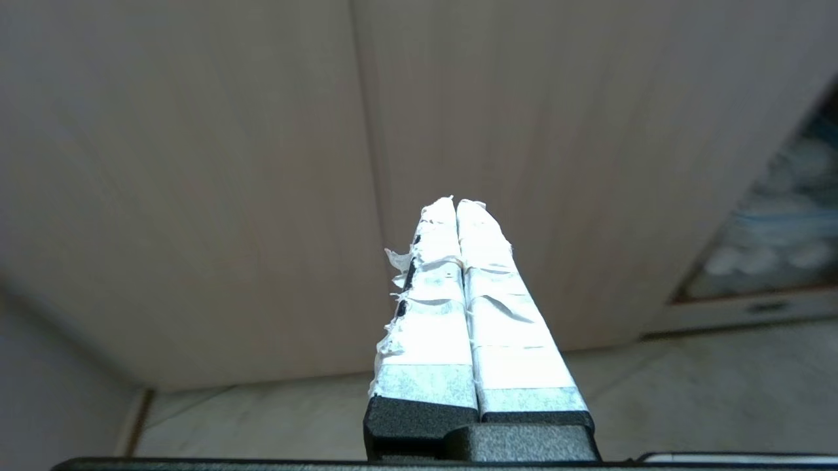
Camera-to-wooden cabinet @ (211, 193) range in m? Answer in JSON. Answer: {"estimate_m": 0.406}
